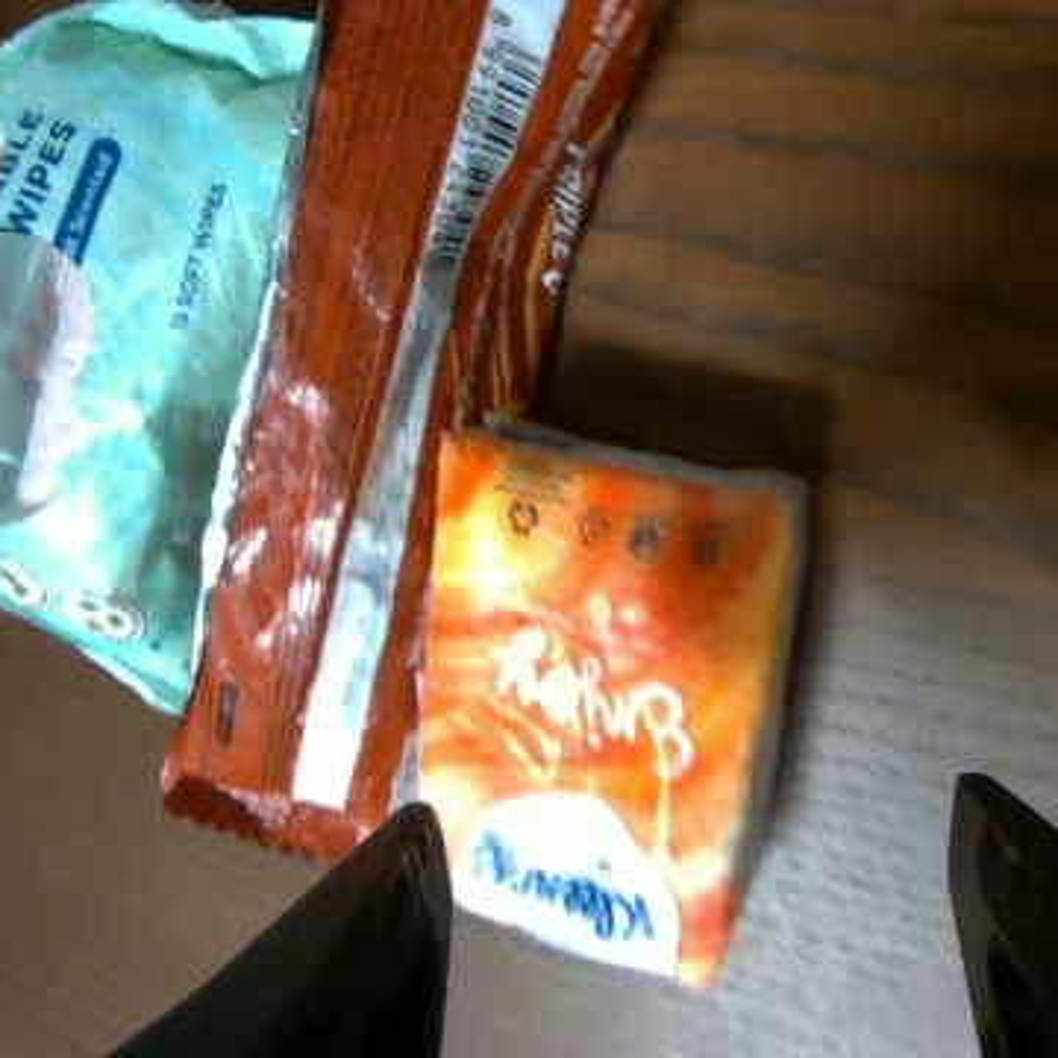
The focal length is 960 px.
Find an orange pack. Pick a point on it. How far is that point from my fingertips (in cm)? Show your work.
Where the fingertips would meet: at (670, 875), depth: about 9.5 cm
Orange pack: at (618, 556), depth: about 12.5 cm
Ahead = object depth - fingertip depth = 12.5 - 9.5 = 3.0 cm
Right of the fingertips: about -0.7 cm
Down from the fingertips: about -3.1 cm
Distance = sqrt(ahead^2 + right^2 + down^2) = sqrt(3.0^2 + (-0.7)^2 + (-3.1)^2) = 4.4 cm
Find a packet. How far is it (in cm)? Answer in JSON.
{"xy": [45, 465], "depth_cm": 14.4}
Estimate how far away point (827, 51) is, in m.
0.14
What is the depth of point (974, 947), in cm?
8.8
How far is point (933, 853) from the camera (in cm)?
15.0
